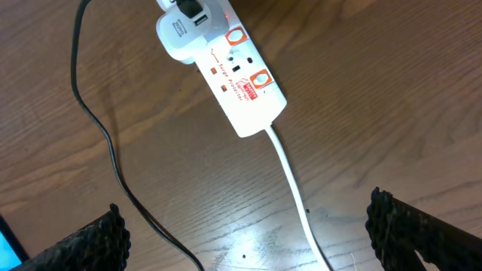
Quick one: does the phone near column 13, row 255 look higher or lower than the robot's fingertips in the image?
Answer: In the image, the phone near column 13, row 255 appears lower than the robot's fingertips.
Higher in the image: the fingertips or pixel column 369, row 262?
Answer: In the image, the fingertips appear higher than pixel column 369, row 262.
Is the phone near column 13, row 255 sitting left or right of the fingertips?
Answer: Pretty sure it's left.
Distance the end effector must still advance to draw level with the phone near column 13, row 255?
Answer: The phone near column 13, row 255 is 6.4 inches ahead.
